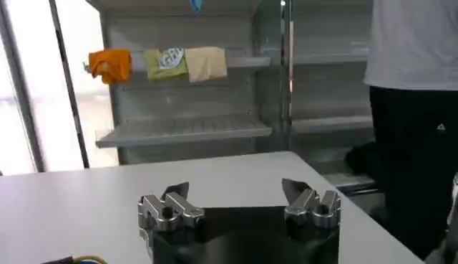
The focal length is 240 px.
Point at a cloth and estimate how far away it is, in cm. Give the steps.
Pixel: (110, 62)
Opposite edges: (89, 67), (131, 67)
Size in the image = 131 - 89 = 42 px
Real size ≈ 19.0 cm
Distance = focal length × real size / size in the image = 240 × 19.0 / 42 = 108.6 cm
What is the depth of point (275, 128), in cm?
126.6
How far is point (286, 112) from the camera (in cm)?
115.1
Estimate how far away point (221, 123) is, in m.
1.410
